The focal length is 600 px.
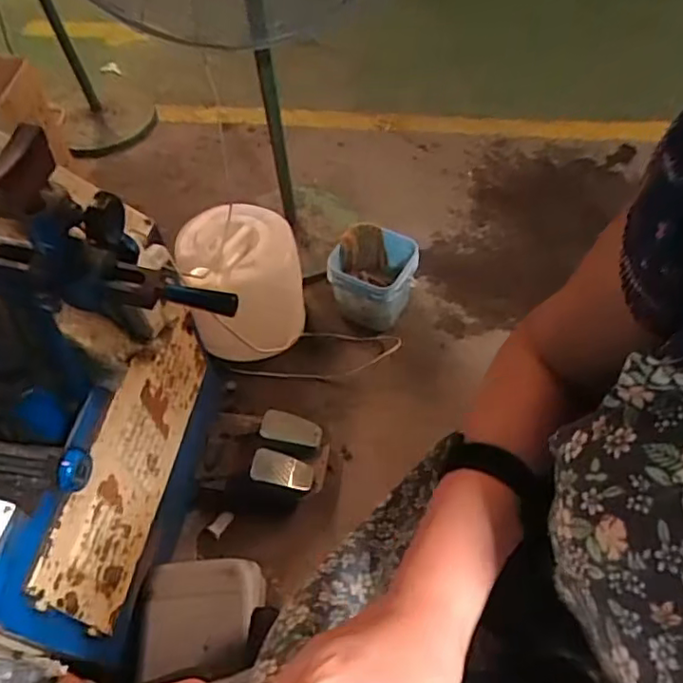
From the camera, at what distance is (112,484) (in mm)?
980

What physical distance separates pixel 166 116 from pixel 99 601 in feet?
6.006

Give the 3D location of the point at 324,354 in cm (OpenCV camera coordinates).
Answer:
(-4.7, 3.7, 168.2)

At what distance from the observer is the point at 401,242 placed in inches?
67.46

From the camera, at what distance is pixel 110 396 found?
92.9cm

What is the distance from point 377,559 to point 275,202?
1.599m

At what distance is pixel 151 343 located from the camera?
103.2 cm

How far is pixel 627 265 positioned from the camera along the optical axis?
0.302 meters

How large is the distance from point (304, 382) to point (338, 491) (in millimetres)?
308

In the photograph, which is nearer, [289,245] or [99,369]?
[99,369]

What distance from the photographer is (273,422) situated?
1.434m

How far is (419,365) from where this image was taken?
1617 millimetres

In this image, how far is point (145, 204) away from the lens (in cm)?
250.8

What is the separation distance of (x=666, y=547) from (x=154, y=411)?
0.996 m

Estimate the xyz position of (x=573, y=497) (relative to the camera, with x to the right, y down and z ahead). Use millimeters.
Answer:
(112, 76, 290)

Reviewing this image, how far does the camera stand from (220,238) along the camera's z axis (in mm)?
1521

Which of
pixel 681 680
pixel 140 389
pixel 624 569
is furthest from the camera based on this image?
pixel 140 389

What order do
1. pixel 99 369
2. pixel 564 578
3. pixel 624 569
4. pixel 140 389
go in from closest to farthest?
1. pixel 624 569
2. pixel 564 578
3. pixel 99 369
4. pixel 140 389

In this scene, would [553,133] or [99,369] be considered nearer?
[99,369]

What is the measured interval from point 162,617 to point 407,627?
0.963 m

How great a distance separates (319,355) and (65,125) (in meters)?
1.430

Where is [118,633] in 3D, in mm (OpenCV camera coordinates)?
(-410, 536, 1106)
